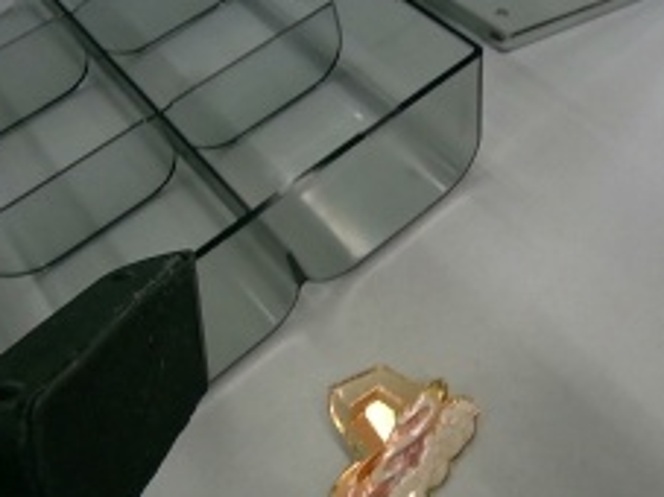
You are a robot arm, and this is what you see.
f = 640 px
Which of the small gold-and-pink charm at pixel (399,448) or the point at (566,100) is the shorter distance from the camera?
small gold-and-pink charm at pixel (399,448)
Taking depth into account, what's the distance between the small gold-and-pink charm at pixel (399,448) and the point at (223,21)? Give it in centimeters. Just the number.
16.3
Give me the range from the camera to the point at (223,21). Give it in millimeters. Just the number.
230
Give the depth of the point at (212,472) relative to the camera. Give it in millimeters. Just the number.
150
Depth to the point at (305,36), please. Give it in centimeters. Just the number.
21.1
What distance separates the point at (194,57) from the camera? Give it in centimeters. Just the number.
22.3
